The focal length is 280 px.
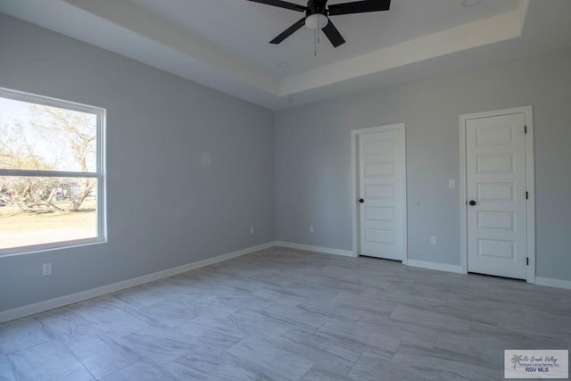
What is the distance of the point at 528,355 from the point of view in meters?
2.02

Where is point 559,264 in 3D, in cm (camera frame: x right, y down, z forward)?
(326, 88, 331)

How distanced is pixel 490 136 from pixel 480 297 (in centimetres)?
207

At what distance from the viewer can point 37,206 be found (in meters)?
2.91

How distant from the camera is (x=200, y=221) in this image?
4.39 meters

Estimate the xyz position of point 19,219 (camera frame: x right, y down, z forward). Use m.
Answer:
(-2.67, 0.30, 2.79)

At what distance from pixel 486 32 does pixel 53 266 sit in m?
5.34

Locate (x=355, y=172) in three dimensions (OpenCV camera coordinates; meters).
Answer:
(1.21, -0.31, 4.82)

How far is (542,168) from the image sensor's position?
338 centimetres

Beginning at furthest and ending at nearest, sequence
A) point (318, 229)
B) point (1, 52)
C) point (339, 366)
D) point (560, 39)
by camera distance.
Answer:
point (318, 229) > point (560, 39) > point (1, 52) > point (339, 366)

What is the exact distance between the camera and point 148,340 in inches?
90.4

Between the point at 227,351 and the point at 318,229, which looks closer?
the point at 227,351

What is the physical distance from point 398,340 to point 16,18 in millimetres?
4518

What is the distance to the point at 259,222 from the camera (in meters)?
5.49

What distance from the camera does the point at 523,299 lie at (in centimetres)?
299

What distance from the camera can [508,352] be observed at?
2.05 meters

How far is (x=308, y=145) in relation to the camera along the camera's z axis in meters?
5.37

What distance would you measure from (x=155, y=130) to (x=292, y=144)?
8.61ft

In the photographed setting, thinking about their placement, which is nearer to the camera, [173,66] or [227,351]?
[227,351]

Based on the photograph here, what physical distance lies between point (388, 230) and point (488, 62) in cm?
269

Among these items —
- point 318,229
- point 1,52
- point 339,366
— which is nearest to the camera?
point 339,366

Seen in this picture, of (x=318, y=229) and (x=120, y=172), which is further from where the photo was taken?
(x=318, y=229)

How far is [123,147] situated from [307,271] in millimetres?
2961
